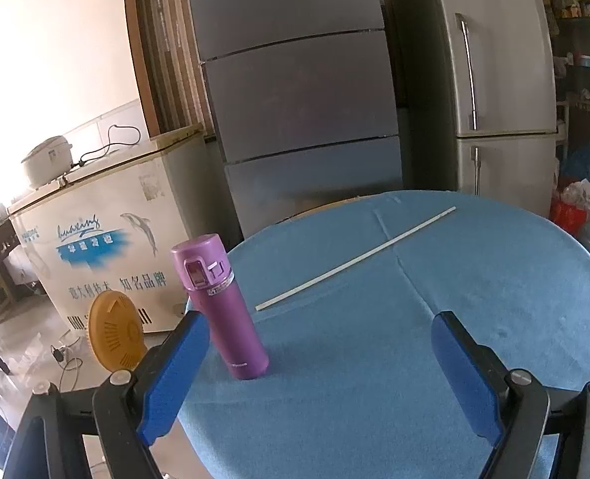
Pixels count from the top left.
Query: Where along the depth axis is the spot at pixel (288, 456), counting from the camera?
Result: 29.4 cm
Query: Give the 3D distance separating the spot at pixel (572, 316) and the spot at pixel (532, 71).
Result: 97.7 cm
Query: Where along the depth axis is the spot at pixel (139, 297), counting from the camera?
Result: 125.4 cm
